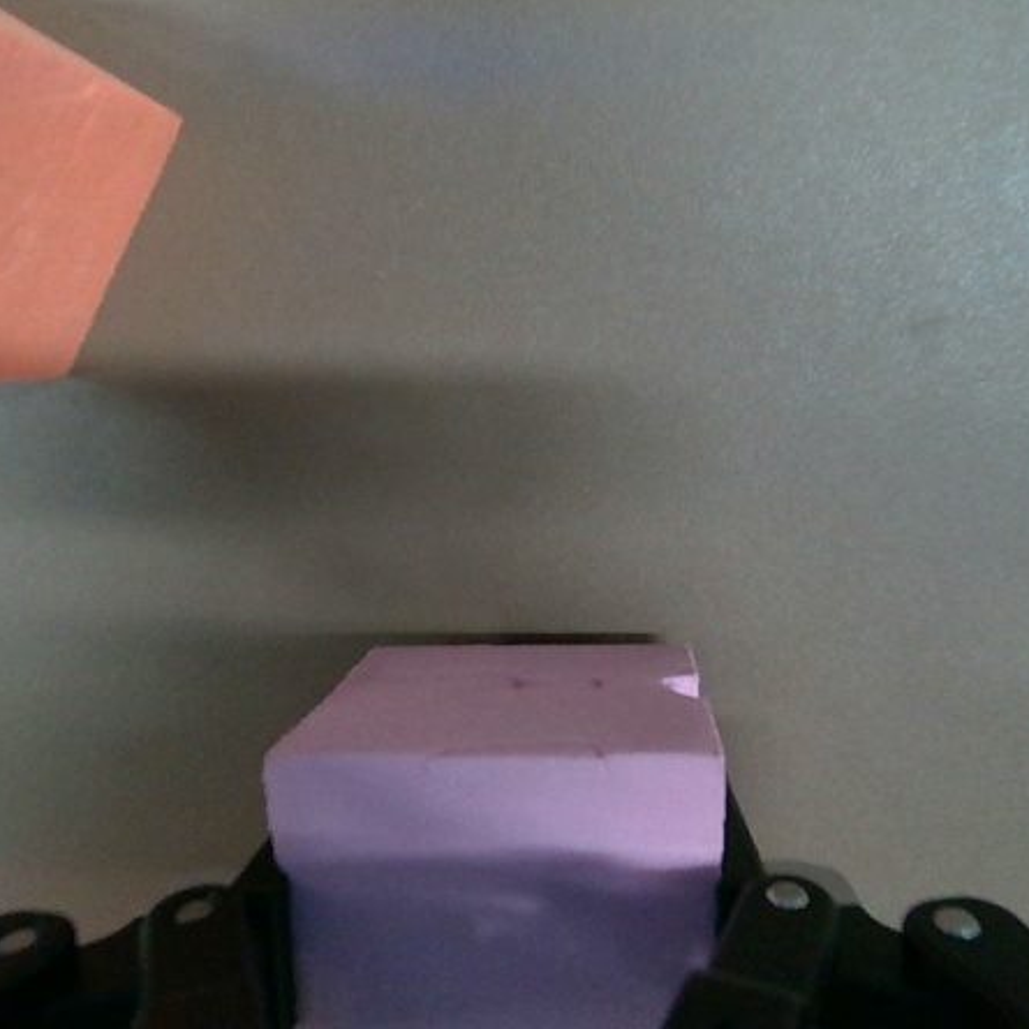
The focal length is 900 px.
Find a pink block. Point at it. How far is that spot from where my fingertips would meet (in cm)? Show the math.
Where the fingertips would meet: at (520, 803), depth ≈ 16.4 cm
Pink block: at (498, 815), depth ≈ 11.3 cm
Forward = object depth − fingertip depth = 11.3 − 16.4 = -5.1 cm
Right of the fingertips ≈ 0.1 cm
Down from the fingertips ≈ -1.7 cm
Straight-line distance = √(forward² + right² + down²) = √((-5.1)² + 0.1² + (-1.7)²) = 5.4 cm
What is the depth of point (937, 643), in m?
0.181
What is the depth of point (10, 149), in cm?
13.8
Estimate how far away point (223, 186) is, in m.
0.178
